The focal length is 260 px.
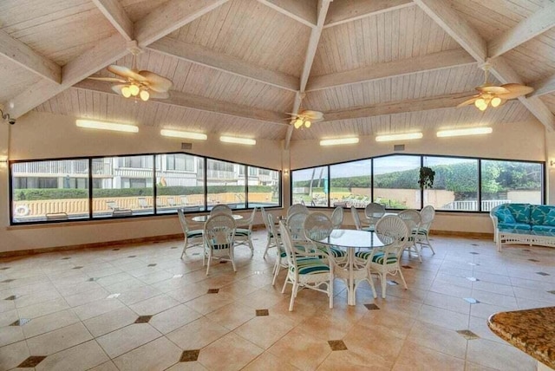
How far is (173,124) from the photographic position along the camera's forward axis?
6977mm

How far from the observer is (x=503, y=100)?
403 centimetres

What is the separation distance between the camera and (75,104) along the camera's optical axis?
5562mm

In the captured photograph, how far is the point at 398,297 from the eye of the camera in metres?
3.34

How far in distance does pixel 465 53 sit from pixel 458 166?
12.6ft

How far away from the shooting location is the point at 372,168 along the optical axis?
839cm

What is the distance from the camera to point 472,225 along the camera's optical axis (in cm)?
707

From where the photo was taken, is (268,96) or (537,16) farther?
(268,96)

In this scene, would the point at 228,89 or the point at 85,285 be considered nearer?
the point at 85,285

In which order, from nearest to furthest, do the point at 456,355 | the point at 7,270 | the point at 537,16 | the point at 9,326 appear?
the point at 456,355 < the point at 9,326 < the point at 537,16 < the point at 7,270

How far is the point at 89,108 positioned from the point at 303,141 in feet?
20.1

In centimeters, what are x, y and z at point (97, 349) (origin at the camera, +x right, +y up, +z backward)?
(-162, -148, -232)

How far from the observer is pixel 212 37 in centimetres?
467

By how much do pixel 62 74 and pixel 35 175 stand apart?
2561 mm

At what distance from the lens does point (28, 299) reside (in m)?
3.32

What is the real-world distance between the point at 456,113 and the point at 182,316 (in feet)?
25.1

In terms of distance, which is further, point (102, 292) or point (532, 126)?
point (532, 126)

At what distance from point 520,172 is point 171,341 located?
8.90m

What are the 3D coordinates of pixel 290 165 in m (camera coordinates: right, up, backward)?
(0.46, 0.71, -9.36)

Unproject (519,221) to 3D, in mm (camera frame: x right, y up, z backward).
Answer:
(5825, -865, -6199)

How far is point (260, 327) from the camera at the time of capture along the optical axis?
8.77 ft

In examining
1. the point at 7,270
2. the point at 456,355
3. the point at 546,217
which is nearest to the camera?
the point at 456,355

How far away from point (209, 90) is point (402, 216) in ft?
16.8
